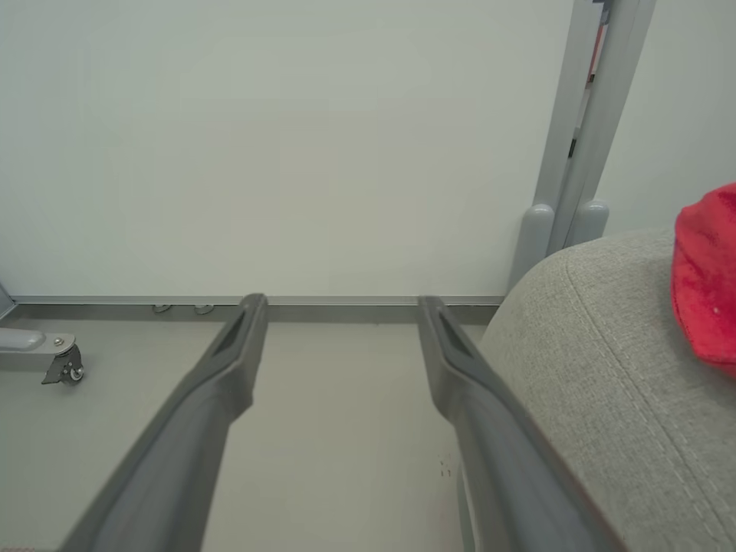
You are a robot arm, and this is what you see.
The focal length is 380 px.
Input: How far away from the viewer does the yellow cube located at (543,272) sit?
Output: Yellow cube not visible.
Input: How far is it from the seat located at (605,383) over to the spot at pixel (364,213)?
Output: 389 mm.
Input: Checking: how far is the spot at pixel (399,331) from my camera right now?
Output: 663 mm.
